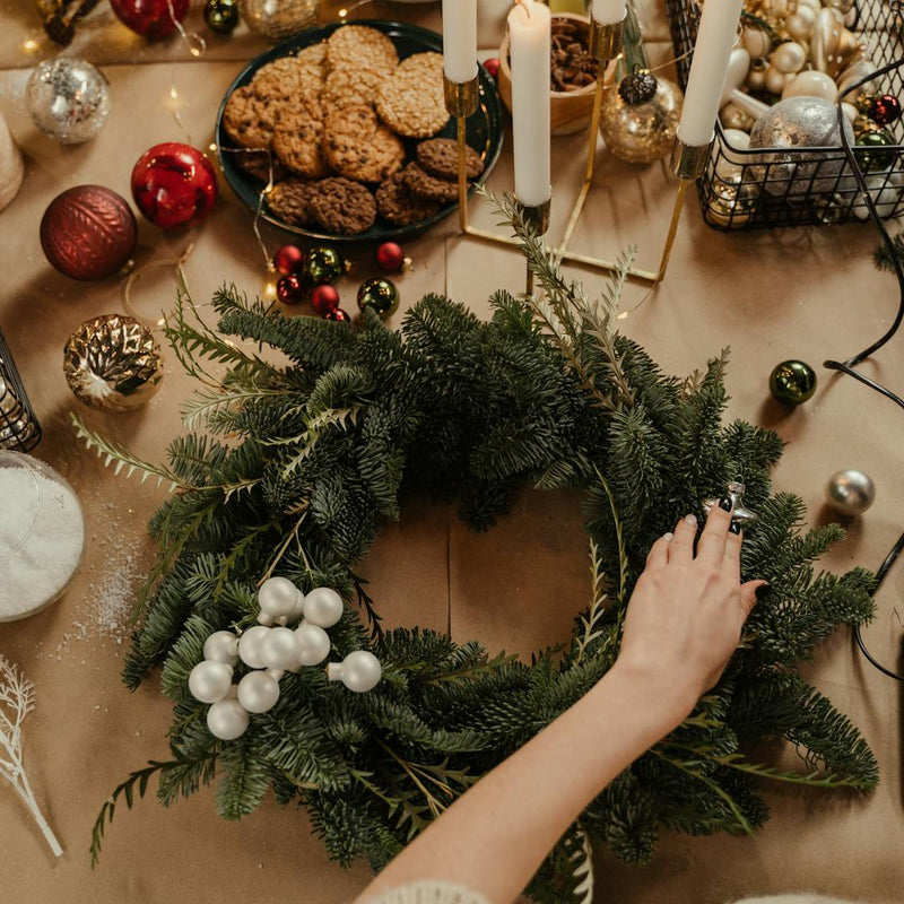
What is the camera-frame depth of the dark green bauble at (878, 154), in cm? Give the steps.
Edge pixels: (875, 129), (875, 172)
Actual span across the view: about 4.8 cm
Span in pixels = 172 - 129 = 43 px
Focal length: about 920 px
Depth = focal length * actual span / span in pixels = 920 * 4.8 / 43 = 102.7 cm
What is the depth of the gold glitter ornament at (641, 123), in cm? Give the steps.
Edge pixels: (640, 69), (640, 165)
Actual span across the view: about 11.4 cm
Span in pixels = 165 - 69 = 96 px
Depth = focal length * actual span / span in pixels = 920 * 11.4 / 96 = 109.2 cm
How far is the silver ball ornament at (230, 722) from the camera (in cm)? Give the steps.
Edge pixels: (206, 718), (249, 718)
Actual span across the view: about 3.3 cm
Span in pixels = 249 - 206 = 43 px
Depth = focal length * actual span / span in pixels = 920 * 3.3 / 43 = 70.6 cm
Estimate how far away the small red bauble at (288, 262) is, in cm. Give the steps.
Edge pixels: (288, 244), (288, 275)
Actual span across the view: about 3.5 cm
Span in pixels = 275 - 244 = 31 px
Depth = focal length * actual span / span in pixels = 920 * 3.5 / 31 = 103.9 cm
